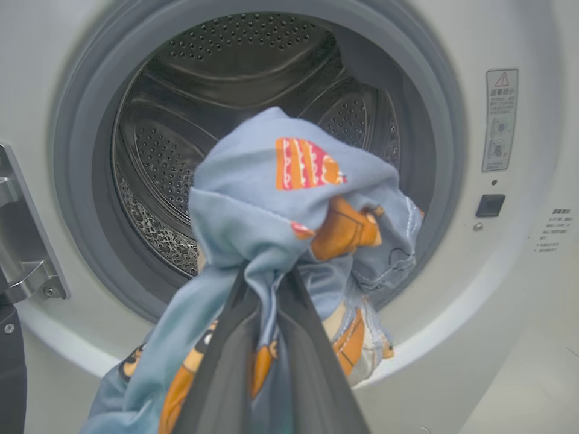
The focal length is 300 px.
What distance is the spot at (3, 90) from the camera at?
14.6 cm

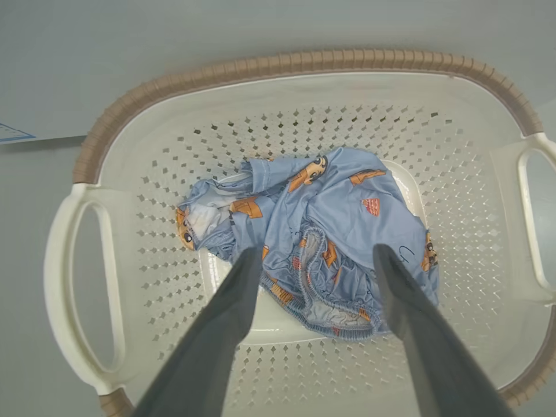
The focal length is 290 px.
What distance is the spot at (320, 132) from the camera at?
23.5 cm

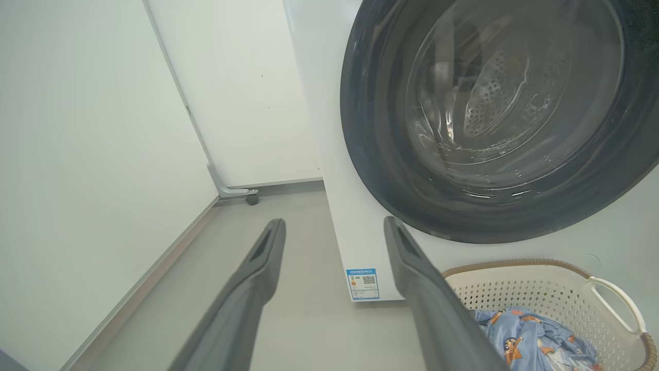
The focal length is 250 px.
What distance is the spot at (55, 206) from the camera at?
50.1 cm

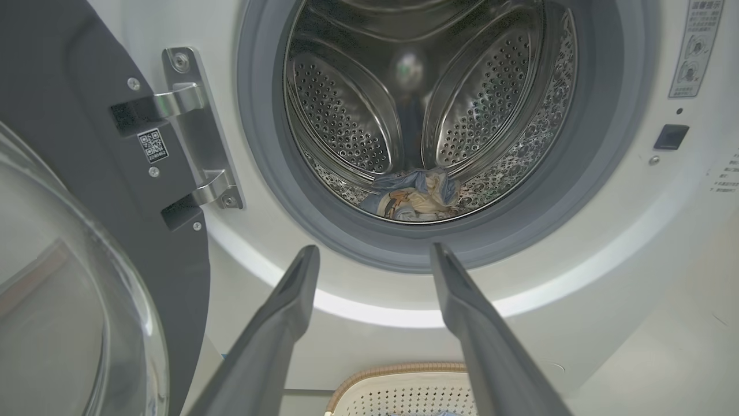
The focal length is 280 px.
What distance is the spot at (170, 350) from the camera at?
19.5 cm

